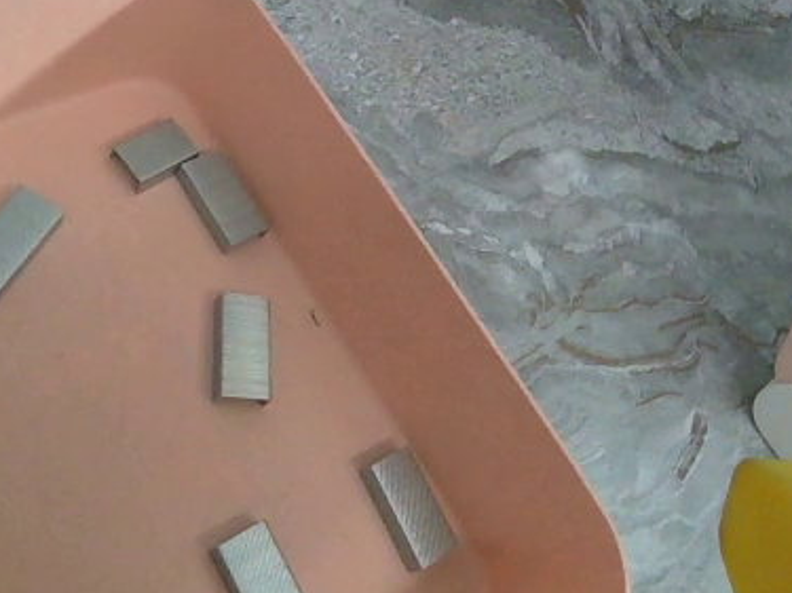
**Looking down from my wrist, is the salmon tray near 83,406 off to my left? True or false?**
True

**How far forward must the end effector still travel before its fingertips draw level with the staples near 246,349? [mm] A rough figure will do.**
95

**gripper has to go left to reach the staples near 246,349? True or false?**
True

**how far forward must the claw go to be level with the salmon tray near 83,406
[mm] A rough figure will do.**
76

